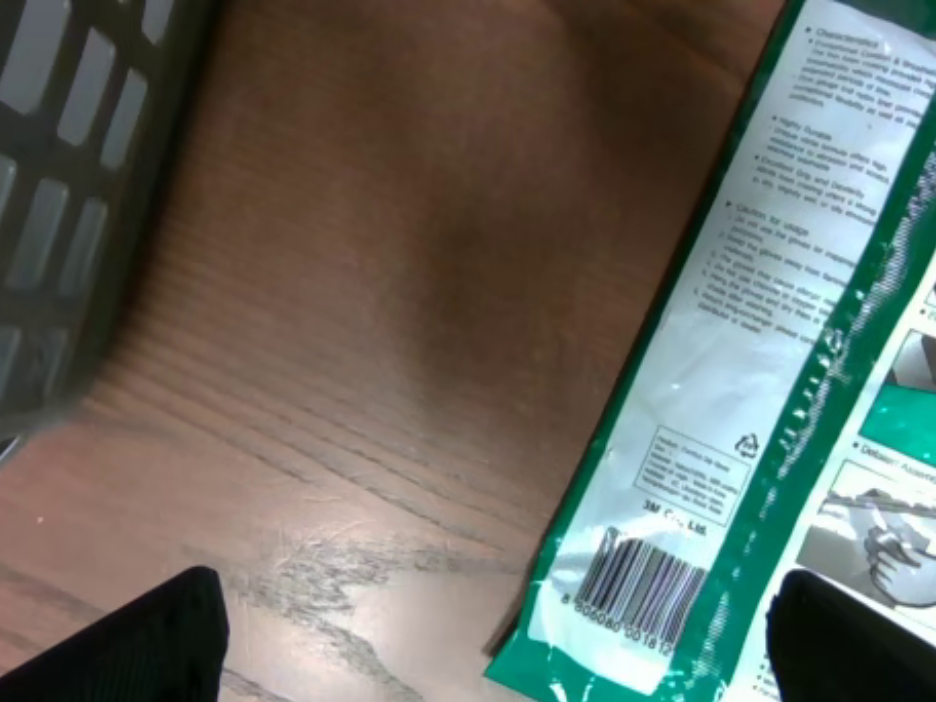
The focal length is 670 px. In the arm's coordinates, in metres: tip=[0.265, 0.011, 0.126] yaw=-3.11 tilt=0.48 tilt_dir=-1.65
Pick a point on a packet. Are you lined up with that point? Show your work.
Packet: pixel (902, 257)
Spot straight below the gripper: (468, 475)
Error right in the image ≈ 0.138 m
Error up in the image ≈ 0.074 m
Image right, in the arm's axes = (cos(yaw), sin(yaw)) = (cos(-3.11), sin(-3.11)) = (-1.000, -0.032)
Image up, in the arm's axes = (-sin(yaw), cos(yaw)) = (0.032, -1.000)
Move = error right × image right + error up × image up = 0.138 × (-1.000, -0.032) + 0.074 × (0.032, -1.000) = (-0.136, -0.078) m
Target = tip + move = (0.265, 0.011) + (-0.136, -0.078) = (0.129, -0.067) m
Length of the move = √((-0.136)² + (-0.078)²) = 0.157 m
Lined up (within 0.02 m)? 0.157 ≥ 0.02, so no
